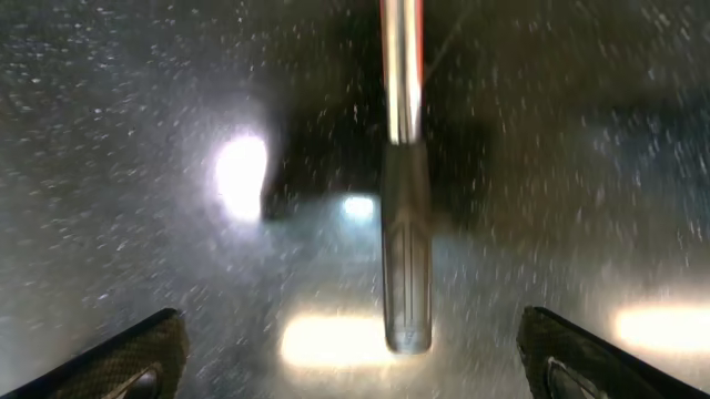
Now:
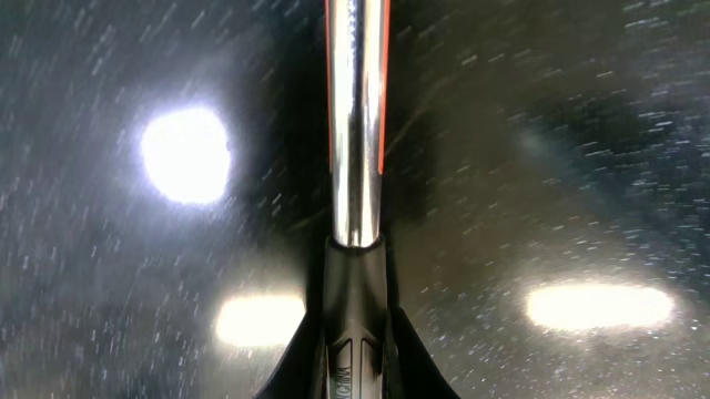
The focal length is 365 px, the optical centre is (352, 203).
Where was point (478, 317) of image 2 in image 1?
[525, 208]
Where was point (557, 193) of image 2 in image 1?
[580, 88]
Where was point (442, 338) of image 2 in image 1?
[495, 230]
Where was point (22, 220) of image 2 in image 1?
[192, 135]
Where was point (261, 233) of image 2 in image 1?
[349, 136]
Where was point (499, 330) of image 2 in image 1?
[545, 222]
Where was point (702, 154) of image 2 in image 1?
out of view
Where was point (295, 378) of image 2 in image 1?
on the gripper
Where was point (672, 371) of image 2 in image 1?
out of view
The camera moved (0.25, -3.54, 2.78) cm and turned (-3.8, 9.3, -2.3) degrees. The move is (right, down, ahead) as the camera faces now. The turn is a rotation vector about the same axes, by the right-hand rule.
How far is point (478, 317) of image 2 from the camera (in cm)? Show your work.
Same point in image 1: (525, 208)
Lens distortion: small
With the camera's turn undone = (525, 208) rotated by (3.8, -9.3, 2.3) degrees = (457, 190)
Disparity in y = 190 - 317 = -127 px
Pixels from centre = 190 - 203 = -13 px
Depth = (focal length * move down - pixels from centre * move ahead) / disparity = (365 * (-3.54) - (-13) * 2.78) / (-127) = (-1292.1 - (-36.14)) / (-127) = -1255.96 / (-127) = 9.9 cm
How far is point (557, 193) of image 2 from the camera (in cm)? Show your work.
Same point in image 1: (580, 88)
Lens distortion: small
With the camera's turn undone = (580, 88) rotated by (3.8, -9.3, 2.3) degrees = (513, 79)
Disparity in y = 79 - 193 = -114 px
Pixels from centre = 79 - 203 = -124 px
Depth = (focal length * move down - pixels from centre * move ahead) / disparity = (365 * (-3.54) - (-124) * 2.78) / (-114) = (-1292.1 - (-344.72)) / (-114) = -947.38 / (-114) = 8.3 cm
